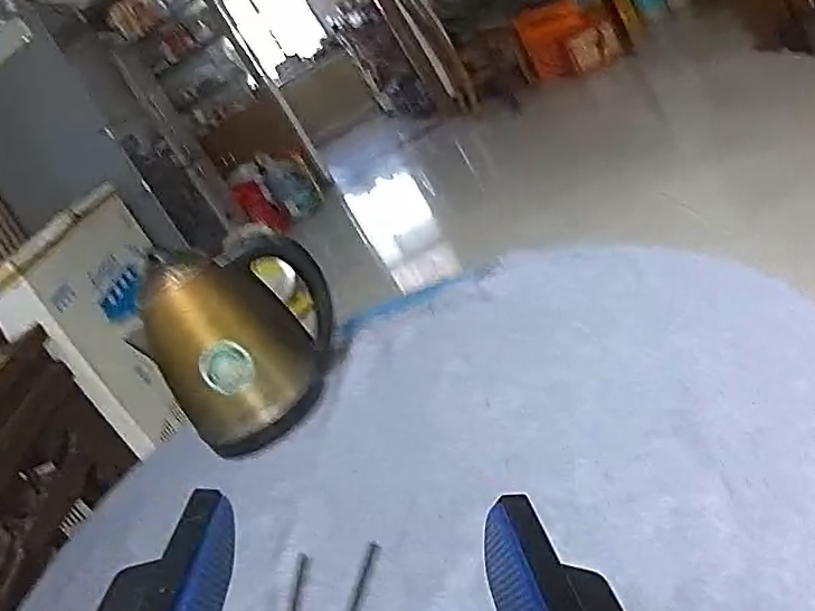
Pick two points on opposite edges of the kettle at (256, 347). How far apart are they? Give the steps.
Real size ≈ 20.9 cm
Edges: (189, 252), (305, 415)
Size in the image = √((305 - 189)² + (415 - 252)²) = 200 px
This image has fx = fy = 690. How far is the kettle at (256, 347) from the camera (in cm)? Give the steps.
Depth = focal length · real size / size in the image = 690 · 20.9 / 200 = 72.1 cm
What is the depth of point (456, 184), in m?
3.118
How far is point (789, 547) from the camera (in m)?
0.299
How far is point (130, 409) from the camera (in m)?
1.890
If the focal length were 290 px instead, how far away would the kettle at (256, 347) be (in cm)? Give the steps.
Depth = focal length · real size / size in the image = 290 · 20.9 / 200 = 30.3 cm
